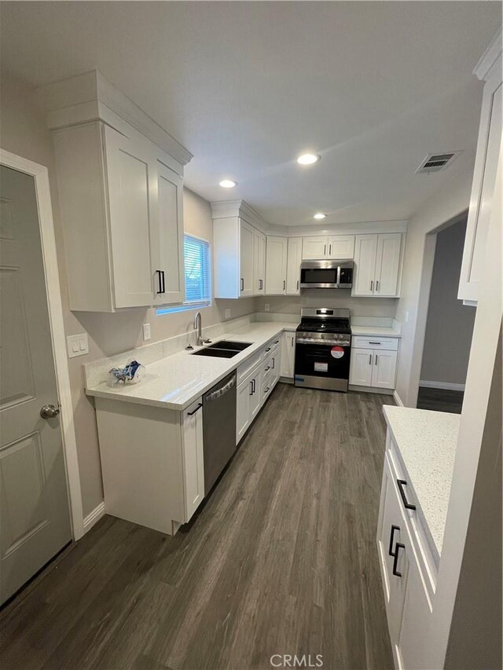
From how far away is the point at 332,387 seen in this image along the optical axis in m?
4.08

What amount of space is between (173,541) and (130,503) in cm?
38

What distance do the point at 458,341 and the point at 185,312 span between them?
421 cm

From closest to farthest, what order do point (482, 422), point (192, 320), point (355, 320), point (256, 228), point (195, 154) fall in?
point (482, 422)
point (195, 154)
point (192, 320)
point (256, 228)
point (355, 320)

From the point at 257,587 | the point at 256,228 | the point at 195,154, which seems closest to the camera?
the point at 257,587

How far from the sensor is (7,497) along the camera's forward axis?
1312mm

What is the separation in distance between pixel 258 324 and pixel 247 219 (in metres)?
1.88

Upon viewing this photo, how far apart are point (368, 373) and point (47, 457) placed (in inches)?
149

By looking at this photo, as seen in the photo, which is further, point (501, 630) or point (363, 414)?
point (363, 414)

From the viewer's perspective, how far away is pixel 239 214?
3.15 metres

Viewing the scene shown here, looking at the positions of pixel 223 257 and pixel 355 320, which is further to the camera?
pixel 355 320

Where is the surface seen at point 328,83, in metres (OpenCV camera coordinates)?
(0.36, -1.18, 1.25)

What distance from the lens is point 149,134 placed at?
1.61 metres

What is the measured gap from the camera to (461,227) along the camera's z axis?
3.84m

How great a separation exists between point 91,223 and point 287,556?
7.23 ft

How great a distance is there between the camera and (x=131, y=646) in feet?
3.87

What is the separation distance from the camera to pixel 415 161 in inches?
79.8

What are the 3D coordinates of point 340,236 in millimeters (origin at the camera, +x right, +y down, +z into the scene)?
(1397, -1551, 4180)

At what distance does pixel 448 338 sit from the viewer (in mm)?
4242

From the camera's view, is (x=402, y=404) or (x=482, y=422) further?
(x=402, y=404)

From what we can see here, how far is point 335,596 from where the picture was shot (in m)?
1.38

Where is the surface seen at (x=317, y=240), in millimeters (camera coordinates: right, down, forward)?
(1060, -1524, 4312)

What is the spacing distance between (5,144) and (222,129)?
1106 millimetres
